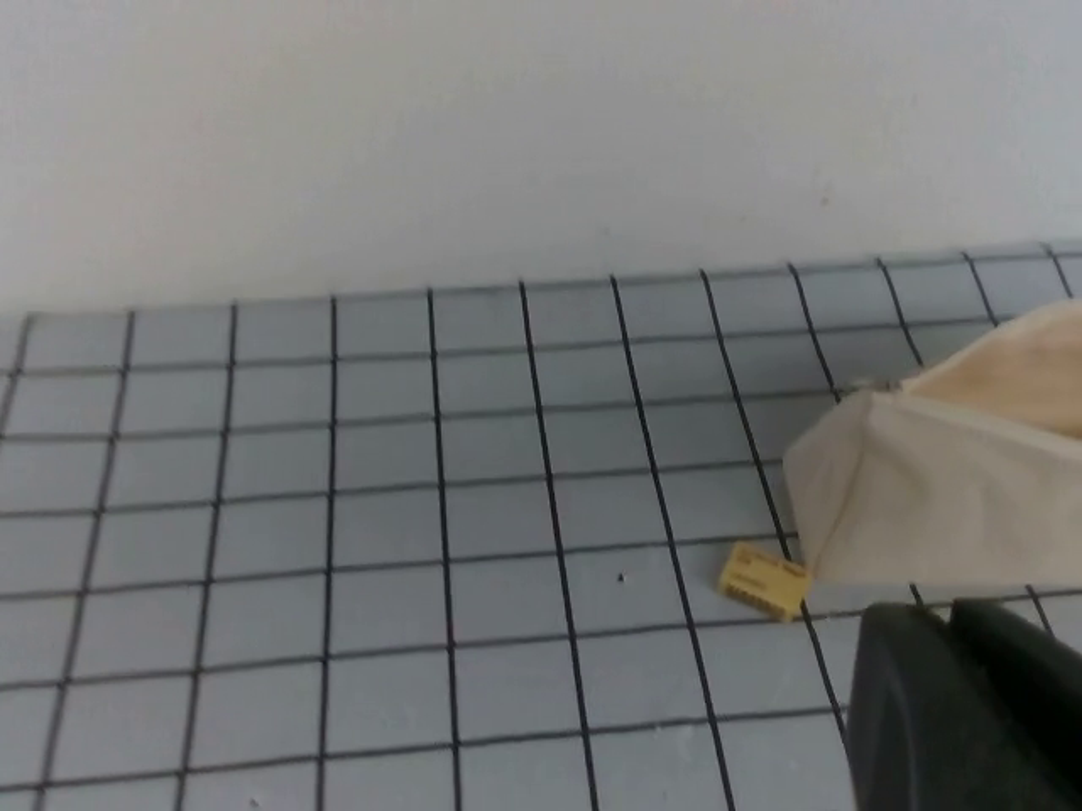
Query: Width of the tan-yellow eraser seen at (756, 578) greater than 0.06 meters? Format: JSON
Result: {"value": false}
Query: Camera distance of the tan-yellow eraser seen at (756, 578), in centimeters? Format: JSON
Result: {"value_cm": 44}
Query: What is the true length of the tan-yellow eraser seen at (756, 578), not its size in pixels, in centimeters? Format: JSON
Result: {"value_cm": 3}
